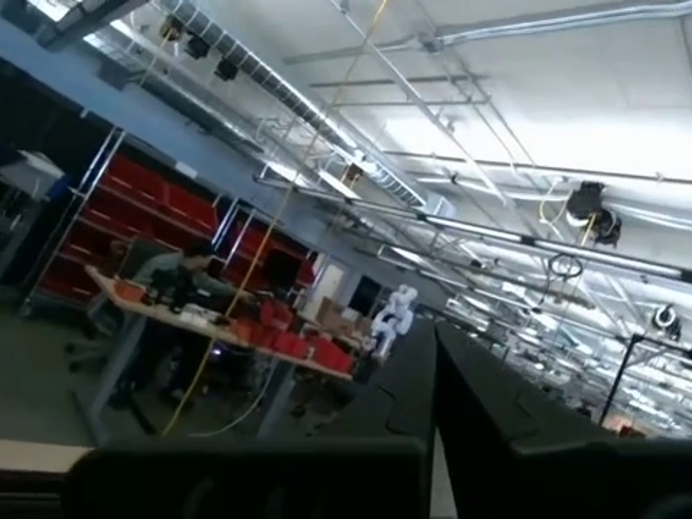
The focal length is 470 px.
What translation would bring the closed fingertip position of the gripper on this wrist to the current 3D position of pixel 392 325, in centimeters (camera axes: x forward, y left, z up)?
(348.0, -34.9, -48.7)

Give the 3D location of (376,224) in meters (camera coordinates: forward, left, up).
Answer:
(4.954, -0.340, 0.373)

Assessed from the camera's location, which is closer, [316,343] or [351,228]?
[316,343]

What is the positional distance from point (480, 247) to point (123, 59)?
3.664m

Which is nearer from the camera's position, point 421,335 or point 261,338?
point 421,335

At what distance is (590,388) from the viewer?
438.6 cm

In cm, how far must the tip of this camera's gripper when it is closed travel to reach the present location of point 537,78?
296.8

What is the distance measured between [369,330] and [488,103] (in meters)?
1.856

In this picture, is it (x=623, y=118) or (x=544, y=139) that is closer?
(x=623, y=118)

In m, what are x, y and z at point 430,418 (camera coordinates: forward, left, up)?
(0.064, -0.012, -0.022)

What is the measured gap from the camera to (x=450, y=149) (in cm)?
390.9

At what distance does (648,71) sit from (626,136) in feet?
1.924

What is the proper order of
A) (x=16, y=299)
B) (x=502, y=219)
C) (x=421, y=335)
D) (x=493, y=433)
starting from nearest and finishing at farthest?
(x=493, y=433) < (x=421, y=335) < (x=16, y=299) < (x=502, y=219)

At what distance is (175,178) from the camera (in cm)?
432.0

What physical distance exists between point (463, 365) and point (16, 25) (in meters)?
4.758

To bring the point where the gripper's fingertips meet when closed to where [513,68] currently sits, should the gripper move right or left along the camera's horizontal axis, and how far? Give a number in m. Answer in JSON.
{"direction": "right", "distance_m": 0.968}

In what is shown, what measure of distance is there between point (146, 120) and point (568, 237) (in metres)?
3.882

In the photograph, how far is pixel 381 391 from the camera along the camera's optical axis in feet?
0.231

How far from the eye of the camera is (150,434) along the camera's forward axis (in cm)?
273.8

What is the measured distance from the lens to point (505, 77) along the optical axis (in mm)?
2758

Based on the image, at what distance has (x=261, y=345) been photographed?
2827 millimetres

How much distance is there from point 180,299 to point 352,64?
196.0cm

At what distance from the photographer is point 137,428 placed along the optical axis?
2.749 m

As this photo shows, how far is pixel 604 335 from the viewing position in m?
4.303

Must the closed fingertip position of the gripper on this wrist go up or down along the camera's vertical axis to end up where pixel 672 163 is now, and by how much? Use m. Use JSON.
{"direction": "up", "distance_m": 0.616}

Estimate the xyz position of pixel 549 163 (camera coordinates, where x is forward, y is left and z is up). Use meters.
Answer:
(3.412, -1.547, 0.726)

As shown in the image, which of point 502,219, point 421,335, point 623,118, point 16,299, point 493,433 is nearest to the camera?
point 493,433
